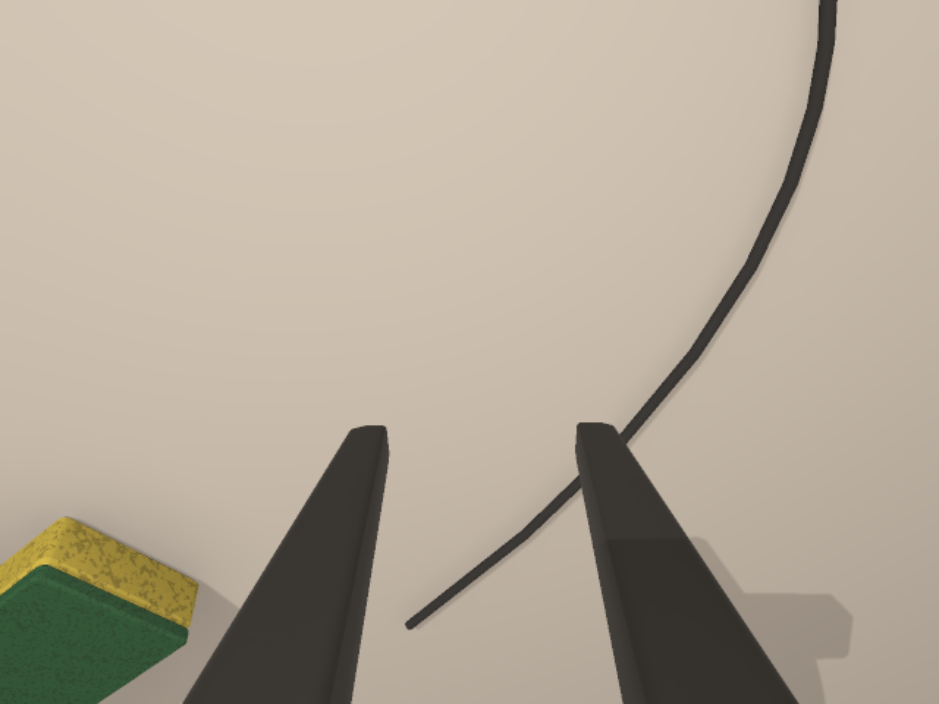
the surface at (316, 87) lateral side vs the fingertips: Left.
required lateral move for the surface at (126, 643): Left.
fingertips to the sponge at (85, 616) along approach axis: 5.3 cm.
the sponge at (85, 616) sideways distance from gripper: 12.9 cm left.
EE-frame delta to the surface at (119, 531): 12.7 cm left, then 10.6 cm down, then 8.0 cm forward.
